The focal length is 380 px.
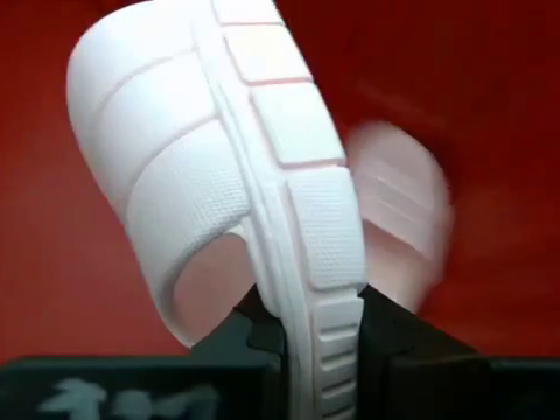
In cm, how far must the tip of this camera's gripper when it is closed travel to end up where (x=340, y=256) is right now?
3.4

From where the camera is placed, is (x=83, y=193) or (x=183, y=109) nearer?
(x=183, y=109)

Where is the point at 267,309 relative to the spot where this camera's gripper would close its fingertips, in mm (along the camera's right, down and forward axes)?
(-9, 0, -36)

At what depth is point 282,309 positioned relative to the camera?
0.07 meters

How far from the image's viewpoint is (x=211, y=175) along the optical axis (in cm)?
8.1

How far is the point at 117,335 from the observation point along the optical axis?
267 millimetres

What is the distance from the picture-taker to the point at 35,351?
10.07 inches

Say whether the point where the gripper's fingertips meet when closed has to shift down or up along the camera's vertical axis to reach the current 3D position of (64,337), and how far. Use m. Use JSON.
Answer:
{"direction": "down", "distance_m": 0.072}

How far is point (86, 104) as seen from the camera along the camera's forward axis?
0.10 meters

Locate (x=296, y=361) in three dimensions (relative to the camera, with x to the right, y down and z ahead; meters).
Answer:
(0.003, 0.029, 0.072)

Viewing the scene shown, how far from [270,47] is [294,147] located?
26 millimetres

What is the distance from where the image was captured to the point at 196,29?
0.09 meters

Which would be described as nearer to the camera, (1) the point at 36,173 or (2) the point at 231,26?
(2) the point at 231,26

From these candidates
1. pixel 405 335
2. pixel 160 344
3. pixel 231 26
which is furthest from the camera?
pixel 160 344

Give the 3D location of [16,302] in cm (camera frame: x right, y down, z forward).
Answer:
(-18.9, 6.7, 26.3)

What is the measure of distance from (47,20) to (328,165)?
1.216 feet

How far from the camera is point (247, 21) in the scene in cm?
9.0

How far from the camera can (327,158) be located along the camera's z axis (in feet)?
0.27

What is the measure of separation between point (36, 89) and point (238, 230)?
0.32 meters

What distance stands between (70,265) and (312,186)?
261 mm

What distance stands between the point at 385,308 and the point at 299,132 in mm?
40

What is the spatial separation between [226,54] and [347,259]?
2.11 inches

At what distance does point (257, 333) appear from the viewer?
2.54 inches

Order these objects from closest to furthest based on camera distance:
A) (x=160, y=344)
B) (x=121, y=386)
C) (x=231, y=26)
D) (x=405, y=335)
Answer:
(x=121, y=386), (x=405, y=335), (x=231, y=26), (x=160, y=344)

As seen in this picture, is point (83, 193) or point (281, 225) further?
point (83, 193)

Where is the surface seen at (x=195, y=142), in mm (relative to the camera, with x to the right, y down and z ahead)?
(-19, -15, 84)

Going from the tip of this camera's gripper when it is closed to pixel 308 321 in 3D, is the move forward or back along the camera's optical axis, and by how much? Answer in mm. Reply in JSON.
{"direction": "back", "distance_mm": 37}
